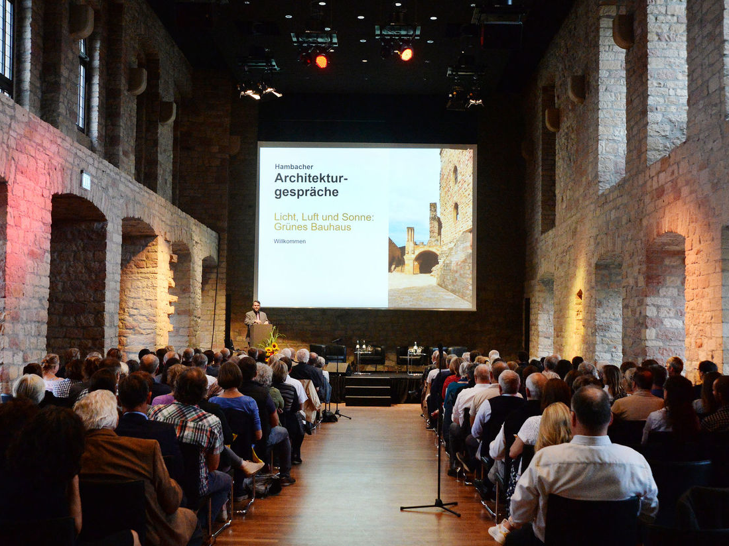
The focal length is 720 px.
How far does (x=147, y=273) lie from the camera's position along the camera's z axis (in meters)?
11.5

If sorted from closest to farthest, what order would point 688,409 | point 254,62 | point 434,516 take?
point 688,409
point 434,516
point 254,62

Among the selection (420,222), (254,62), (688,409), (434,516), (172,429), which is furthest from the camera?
(420,222)

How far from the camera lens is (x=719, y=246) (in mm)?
7059

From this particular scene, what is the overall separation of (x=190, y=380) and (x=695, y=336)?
589 cm

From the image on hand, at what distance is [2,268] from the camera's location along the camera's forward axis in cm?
670

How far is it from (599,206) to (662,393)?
5.56m

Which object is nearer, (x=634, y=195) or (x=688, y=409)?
(x=688, y=409)

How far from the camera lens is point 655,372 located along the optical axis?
5.63 meters

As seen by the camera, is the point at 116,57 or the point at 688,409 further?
the point at 116,57

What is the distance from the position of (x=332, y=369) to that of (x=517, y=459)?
28.8 ft

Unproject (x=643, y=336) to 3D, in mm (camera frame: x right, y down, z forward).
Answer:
(3427, 778, 8915)

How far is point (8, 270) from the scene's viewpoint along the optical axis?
674cm

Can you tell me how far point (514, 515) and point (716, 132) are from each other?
569 cm

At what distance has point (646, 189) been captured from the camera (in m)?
9.02

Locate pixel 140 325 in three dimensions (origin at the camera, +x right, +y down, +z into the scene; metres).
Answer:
(-3.52, 0.82, 11.37)

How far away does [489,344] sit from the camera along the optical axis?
1643cm

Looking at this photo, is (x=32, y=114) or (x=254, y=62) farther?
(x=254, y=62)

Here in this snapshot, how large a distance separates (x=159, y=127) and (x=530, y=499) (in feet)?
40.3

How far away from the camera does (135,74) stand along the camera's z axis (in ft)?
37.5

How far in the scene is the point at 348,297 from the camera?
52.5ft

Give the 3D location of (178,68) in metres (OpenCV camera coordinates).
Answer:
(-3.78, -4.16, 14.70)

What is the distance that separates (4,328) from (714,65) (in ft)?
24.1
